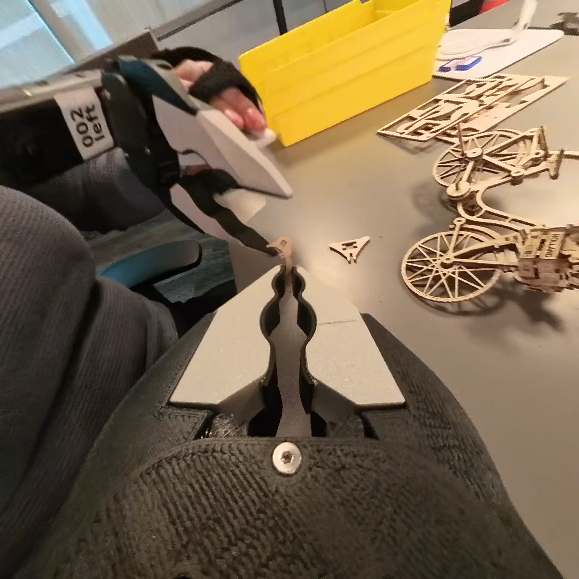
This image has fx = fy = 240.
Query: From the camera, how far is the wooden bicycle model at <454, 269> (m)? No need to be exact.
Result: approx. 0.19 m
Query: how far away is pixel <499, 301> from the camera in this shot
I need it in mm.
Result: approx. 176 mm
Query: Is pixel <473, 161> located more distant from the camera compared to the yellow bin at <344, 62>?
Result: no
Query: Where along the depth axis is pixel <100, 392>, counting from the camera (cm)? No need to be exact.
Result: approx. 20 cm
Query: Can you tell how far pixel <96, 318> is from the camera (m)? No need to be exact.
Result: approx. 0.23 m
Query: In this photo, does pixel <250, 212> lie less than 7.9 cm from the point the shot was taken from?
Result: no
